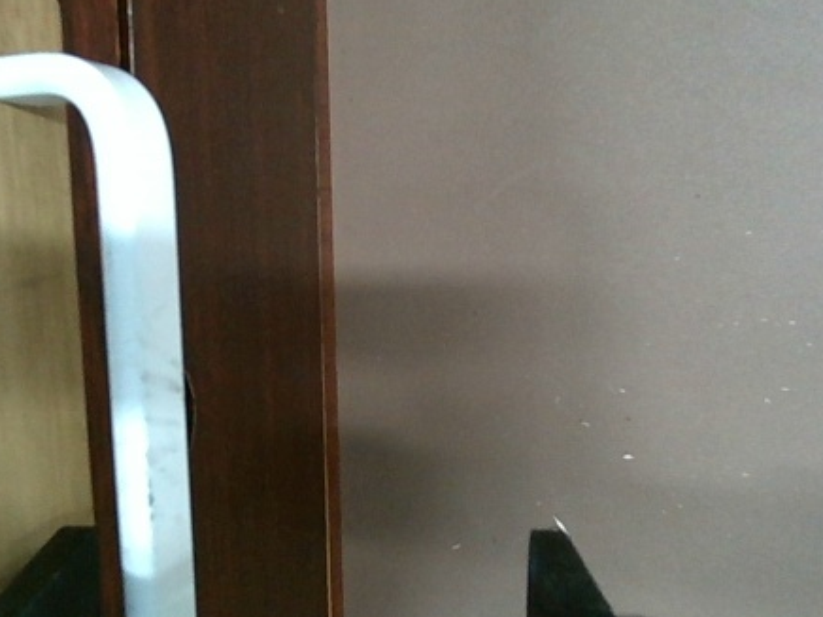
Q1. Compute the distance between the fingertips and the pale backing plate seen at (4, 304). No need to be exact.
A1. 9 cm

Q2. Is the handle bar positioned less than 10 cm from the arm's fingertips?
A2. Yes

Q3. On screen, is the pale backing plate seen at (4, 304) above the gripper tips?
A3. Yes

